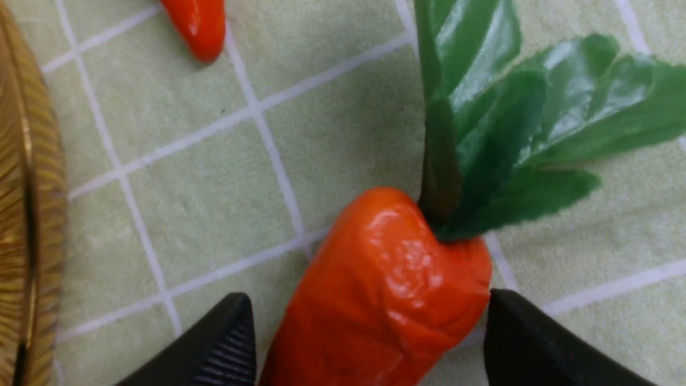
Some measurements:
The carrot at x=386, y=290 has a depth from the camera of 9.0 centimetres.
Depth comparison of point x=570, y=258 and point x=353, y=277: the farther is point x=570, y=258.
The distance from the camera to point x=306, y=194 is 13.5 centimetres.
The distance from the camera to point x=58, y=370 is 15.5 centimetres.
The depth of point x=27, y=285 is 11.3 centimetres.
